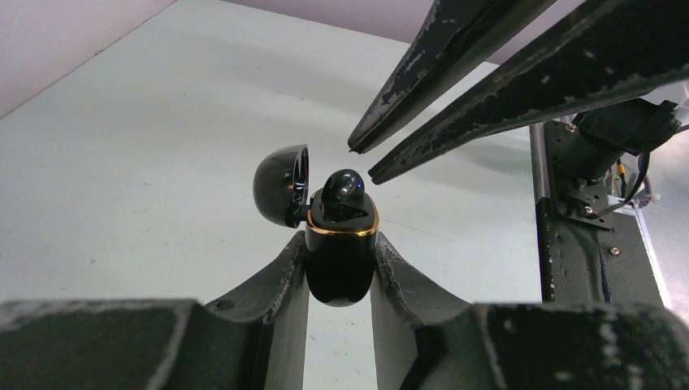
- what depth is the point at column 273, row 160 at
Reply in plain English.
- The point at column 273, row 160 appears at a camera distance of 4.3 inches.
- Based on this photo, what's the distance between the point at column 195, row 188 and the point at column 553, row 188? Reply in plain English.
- The actual distance between the point at column 195, row 188 and the point at column 553, row 188 is close to 18.0 inches.
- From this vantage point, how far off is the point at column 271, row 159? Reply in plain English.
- The range from the camera to the point at column 271, row 159 is 4.3 inches.
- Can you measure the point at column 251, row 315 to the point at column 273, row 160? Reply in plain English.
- The segment joining the point at column 251, row 315 and the point at column 273, row 160 has a length of 2.1 inches.
